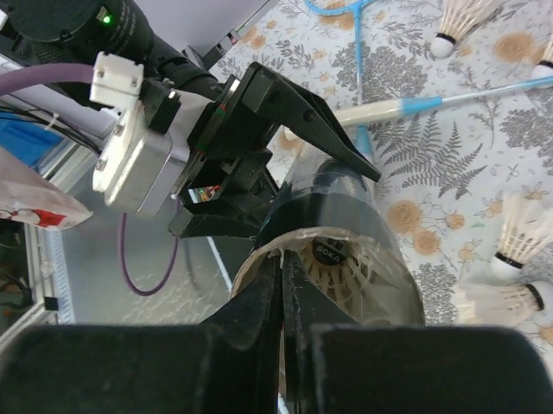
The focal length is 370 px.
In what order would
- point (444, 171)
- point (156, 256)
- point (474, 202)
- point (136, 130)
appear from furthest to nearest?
point (156, 256)
point (444, 171)
point (474, 202)
point (136, 130)

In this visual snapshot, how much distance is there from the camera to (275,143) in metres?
0.58

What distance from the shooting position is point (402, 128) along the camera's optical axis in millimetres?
476

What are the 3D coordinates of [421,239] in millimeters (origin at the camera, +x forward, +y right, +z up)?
(423, 166, -37)

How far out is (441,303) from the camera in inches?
15.52

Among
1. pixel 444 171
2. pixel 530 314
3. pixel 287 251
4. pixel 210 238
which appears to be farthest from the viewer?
pixel 210 238

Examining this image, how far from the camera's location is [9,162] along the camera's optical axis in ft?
2.28

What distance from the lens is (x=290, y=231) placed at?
123 mm

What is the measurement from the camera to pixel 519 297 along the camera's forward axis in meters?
0.34

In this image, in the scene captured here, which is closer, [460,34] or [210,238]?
[460,34]

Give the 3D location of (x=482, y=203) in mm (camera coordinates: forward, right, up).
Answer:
(401, 225, 4)

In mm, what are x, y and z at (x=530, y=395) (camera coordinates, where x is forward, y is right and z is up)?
(29, 20, -15)

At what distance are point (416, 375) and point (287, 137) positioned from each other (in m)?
0.55

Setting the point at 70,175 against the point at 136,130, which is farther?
the point at 70,175

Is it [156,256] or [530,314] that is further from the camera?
[156,256]

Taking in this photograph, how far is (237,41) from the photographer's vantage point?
2.376ft

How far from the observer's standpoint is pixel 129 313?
0.63 metres

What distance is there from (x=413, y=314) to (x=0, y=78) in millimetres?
179

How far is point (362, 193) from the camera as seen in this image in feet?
0.61

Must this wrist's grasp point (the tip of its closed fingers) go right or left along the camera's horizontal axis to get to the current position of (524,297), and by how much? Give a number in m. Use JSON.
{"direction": "right", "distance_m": 0.224}

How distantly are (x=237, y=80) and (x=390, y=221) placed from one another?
0.985 ft

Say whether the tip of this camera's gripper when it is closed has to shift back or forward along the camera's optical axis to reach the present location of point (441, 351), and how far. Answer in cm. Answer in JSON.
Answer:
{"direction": "back", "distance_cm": 11.7}

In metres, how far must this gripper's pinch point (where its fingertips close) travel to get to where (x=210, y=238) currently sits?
0.45

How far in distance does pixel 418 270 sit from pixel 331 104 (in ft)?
0.88

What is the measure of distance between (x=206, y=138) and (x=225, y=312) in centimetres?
14.8

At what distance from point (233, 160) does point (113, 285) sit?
0.52 metres

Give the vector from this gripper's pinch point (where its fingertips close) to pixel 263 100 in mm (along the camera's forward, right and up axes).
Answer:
(52, -10, 77)
